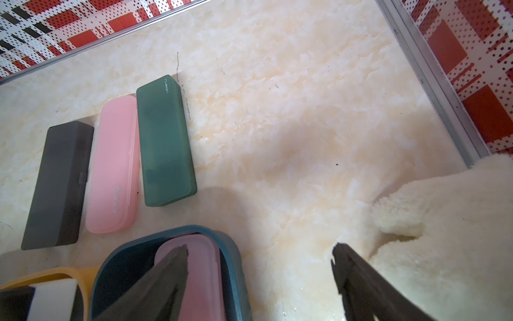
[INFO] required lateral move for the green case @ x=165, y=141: Left
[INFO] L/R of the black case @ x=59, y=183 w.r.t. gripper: Left
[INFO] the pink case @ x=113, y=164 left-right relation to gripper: Left
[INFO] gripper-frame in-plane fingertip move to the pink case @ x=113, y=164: Left by 25.1 cm, down by 5.6 cm
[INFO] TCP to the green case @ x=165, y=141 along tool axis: 20.4 cm
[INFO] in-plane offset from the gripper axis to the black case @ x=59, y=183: Left by 34.2 cm, down by 8.4 cm
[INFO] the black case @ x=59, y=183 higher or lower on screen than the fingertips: Higher
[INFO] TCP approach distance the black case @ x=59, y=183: 18.9 cm
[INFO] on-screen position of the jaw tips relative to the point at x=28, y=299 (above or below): Above
